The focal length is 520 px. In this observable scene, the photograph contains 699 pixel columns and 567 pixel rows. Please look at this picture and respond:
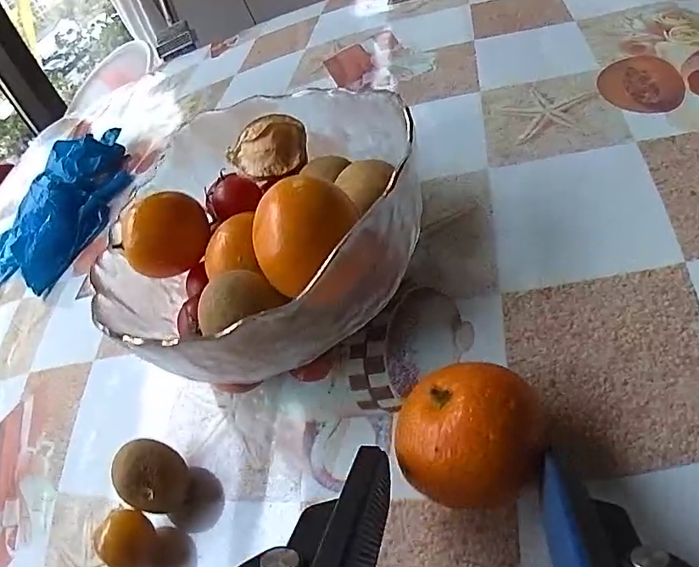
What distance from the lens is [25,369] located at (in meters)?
0.261

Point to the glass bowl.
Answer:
[271,330]

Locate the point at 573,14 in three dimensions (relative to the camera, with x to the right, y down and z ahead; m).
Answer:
(0.127, -0.170, 0.269)

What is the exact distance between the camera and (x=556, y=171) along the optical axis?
19.0 centimetres

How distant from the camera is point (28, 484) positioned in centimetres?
20.3

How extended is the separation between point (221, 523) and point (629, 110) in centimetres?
22.7

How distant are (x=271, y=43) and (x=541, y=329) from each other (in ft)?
1.207

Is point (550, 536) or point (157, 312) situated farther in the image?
point (157, 312)

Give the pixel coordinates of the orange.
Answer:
(471, 436)

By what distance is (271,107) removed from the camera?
21.4cm

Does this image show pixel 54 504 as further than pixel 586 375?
Yes

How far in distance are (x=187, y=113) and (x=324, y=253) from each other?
30.0 cm

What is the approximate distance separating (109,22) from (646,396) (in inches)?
75.42

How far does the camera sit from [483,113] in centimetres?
23.3

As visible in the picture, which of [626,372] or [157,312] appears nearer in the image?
[626,372]

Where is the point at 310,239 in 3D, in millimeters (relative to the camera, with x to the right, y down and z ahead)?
(-11, -12, 140)

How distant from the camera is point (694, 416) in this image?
112mm

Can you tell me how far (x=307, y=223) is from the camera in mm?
140

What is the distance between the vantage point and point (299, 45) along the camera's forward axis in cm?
38.6
